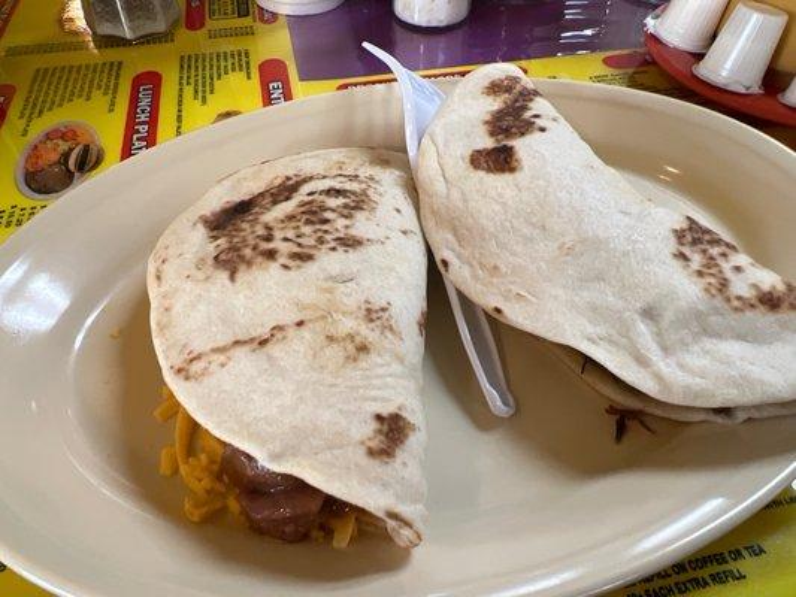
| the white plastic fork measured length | 161 mm |
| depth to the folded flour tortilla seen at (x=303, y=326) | 397 mm |
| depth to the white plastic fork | 453 mm |
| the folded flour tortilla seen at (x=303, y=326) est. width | 102 mm |
